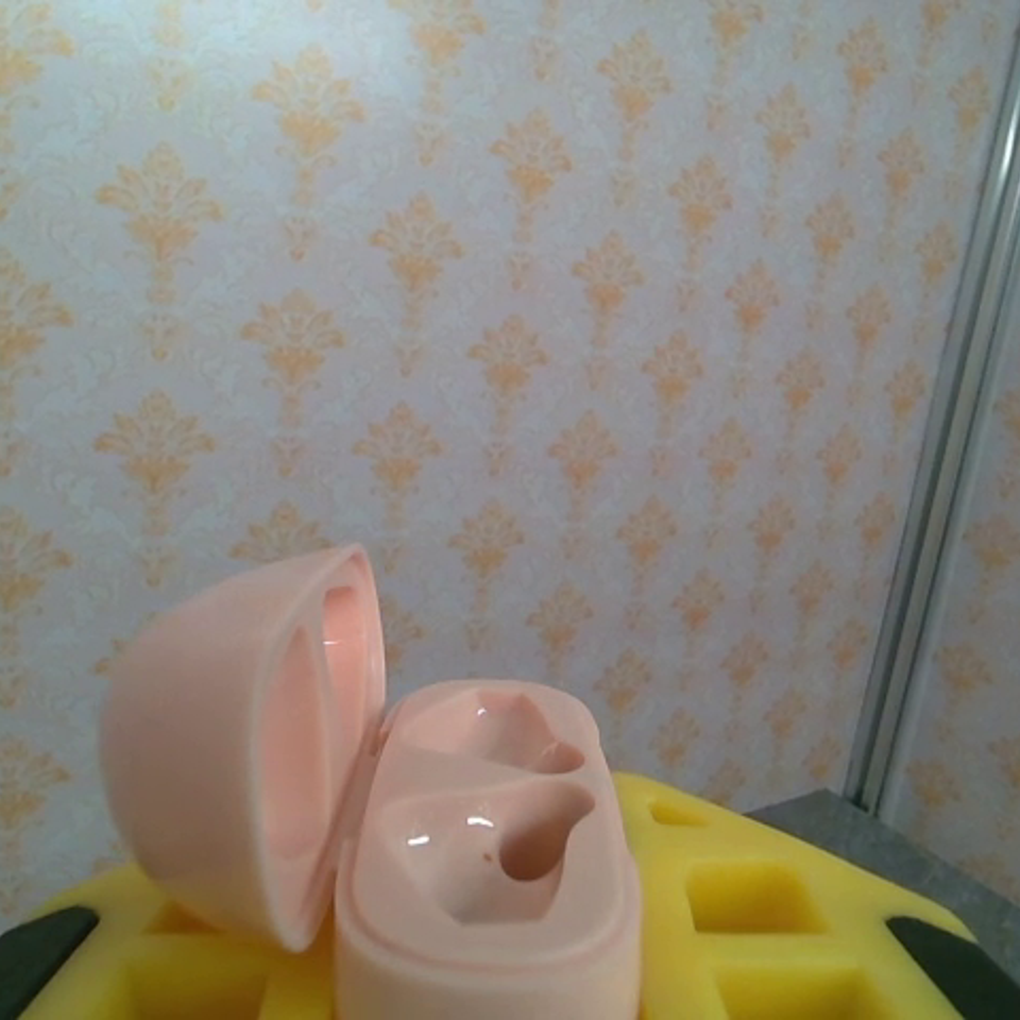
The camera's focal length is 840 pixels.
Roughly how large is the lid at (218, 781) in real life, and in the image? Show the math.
True size ≈ 2.8 cm
Endpoints: (181, 901), (289, 559)
Apparent size = sqrt((289 - 181)^2 + (901 - 559)^2) = 359 px
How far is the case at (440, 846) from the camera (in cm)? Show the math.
True size ≈ 4.1 cm
Endpoints: (138, 637), (636, 982)
Apparent size = sqrt((636 - 138)^2 + (982 - 637)^2) = 606 px
Distance from the camera = focal length * true size / apparent size = 840 * 4.1 / 606 = 5.7 cm
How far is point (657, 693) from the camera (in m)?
0.69
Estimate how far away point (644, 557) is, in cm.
64.7
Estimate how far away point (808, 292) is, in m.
0.66
